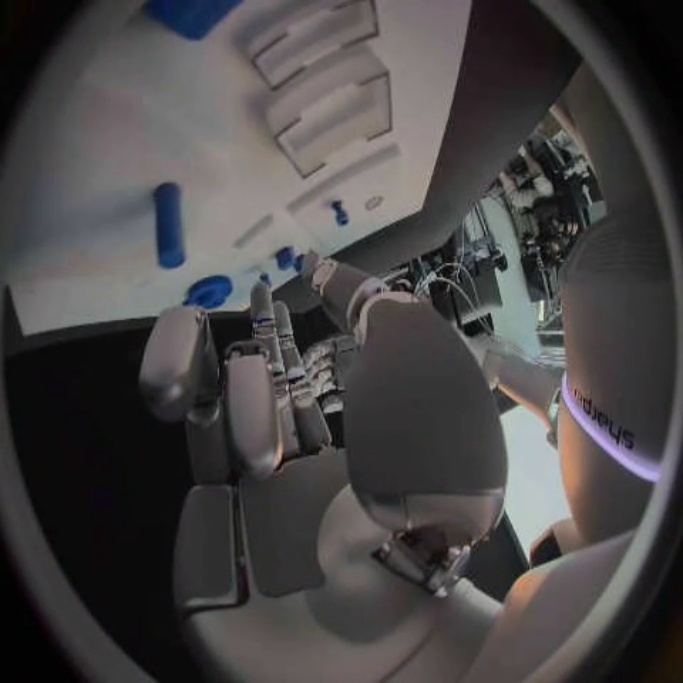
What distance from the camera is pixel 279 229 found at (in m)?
0.188

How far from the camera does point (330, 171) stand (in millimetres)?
138

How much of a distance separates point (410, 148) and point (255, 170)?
14.0 cm

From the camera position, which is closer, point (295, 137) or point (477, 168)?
point (295, 137)

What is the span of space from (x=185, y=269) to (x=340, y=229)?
0.645ft

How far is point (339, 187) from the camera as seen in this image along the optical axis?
0.159 m

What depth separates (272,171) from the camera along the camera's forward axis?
0.117 m

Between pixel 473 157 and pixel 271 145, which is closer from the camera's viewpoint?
pixel 271 145

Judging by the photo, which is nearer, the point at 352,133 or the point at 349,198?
the point at 352,133

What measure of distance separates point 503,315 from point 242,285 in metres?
3.128

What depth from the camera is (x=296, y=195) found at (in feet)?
0.500

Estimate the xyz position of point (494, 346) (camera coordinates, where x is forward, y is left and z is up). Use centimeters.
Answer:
(42.2, -42.7, -1.6)

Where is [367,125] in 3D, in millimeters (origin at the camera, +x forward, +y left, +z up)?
(90, -19, 106)

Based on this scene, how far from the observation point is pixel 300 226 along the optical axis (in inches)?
7.88

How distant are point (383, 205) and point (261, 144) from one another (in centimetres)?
17.7

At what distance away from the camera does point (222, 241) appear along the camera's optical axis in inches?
6.28

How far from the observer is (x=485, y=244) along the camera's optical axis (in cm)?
114.6
